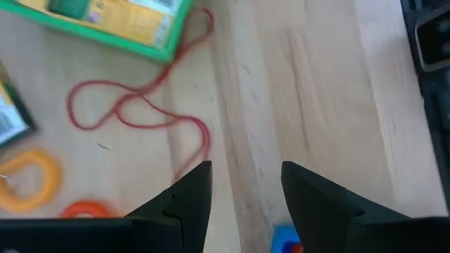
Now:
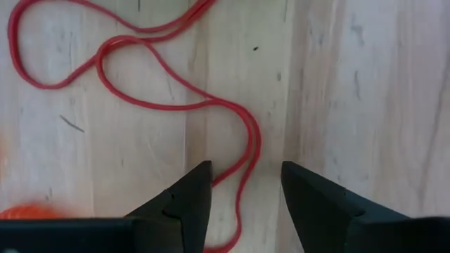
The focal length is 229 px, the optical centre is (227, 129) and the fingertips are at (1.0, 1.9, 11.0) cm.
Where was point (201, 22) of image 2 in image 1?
[166, 80]
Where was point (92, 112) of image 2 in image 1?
[114, 137]
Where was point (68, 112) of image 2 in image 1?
[101, 140]
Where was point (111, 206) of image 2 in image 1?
[131, 198]
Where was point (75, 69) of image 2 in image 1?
[103, 116]
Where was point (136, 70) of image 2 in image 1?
[136, 110]
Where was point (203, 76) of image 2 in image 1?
[171, 106]
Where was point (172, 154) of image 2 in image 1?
[162, 154]
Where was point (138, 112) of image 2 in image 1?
[139, 133]
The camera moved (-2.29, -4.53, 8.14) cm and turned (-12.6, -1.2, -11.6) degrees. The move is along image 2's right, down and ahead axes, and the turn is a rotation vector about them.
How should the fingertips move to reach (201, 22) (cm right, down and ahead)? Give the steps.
Match in image 1: (166, 80)
Lens distortion: small
Corrected for the turn = (166, 80) rotated by (12.6, 1.2, 11.6) degrees = (184, 12)
Parallax in x = 184 - 201 = -17 px
Pixels from centre = 184 - 227 = -43 px
Depth = (focal length × move right - pixels from centre × move ahead) / parallax = (229 × (-2.29) - (-43) × 8.14) / (-17) = (-524.41 - (-350.02)) / (-17) = -174.39 / (-17) = 10.3 cm
Right of the camera = (x - centre x) × depth / focal length = (201 - 227) × 10.3 / 229 = -1.2 cm
Down from the camera = (y - centre y) × depth / focal length = (22 - 129) × 10.3 / 229 = -4.8 cm
From the fingertips = (right, down, depth) - fingertips = (-1.2, -4.8, 10.3) - (1.0, 1.9, 11.0) = (-2.2, -6.7, -0.7) cm
Would closing now pinch that exact spot? no
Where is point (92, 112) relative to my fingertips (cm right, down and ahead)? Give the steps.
Match in image 1: (114, 137)
Lens distortion: small
Corrected for the turn = (114, 137) rotated by (12.6, 1.2, 11.6) degrees = (123, 64)
Parallax in y = 64 - 112 = -48 px
Pixels from centre = 64 - 129 = -65 px
Depth = (focal length × move down - pixels from centre × move ahead) / parallax = (229 × (-4.53) - (-65) × 8.14) / (-48) = (-1037.37 - (-529.1)) / (-48) = -508.27 / (-48) = 10.6 cm
Right of the camera = (x - centre x) × depth / focal length = (92 - 227) × 10.6 / 229 = -6.2 cm
Down from the camera = (y - centre y) × depth / focal length = (112 - 129) × 10.6 / 229 = -0.8 cm
From the fingertips = (right, down, depth) - fingertips = (-6.2, -0.8, 10.6) - (1.0, 1.9, 11.0) = (-7.2, -2.7, -0.4) cm
Would closing now pinch that exact spot? no
